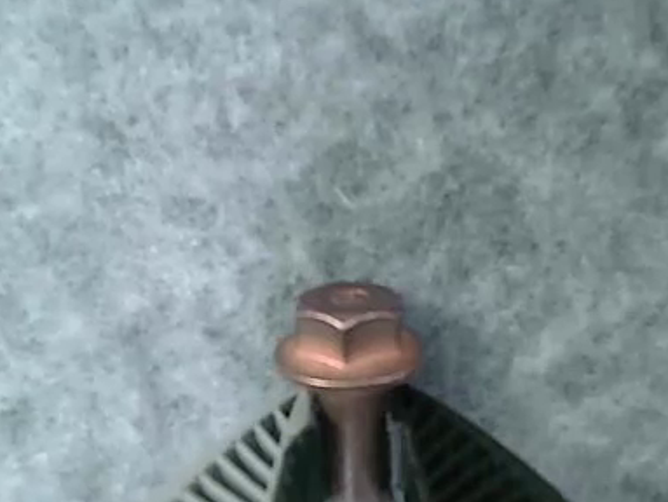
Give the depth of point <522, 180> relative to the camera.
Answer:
~11.1 centimeters
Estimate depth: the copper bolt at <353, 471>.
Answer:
~10.9 centimeters
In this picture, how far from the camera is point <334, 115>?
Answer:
~11.2 centimeters
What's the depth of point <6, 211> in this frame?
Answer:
~11.9 centimeters
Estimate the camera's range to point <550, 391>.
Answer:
~11.7 centimeters
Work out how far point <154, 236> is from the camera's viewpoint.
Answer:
~11.8 centimeters
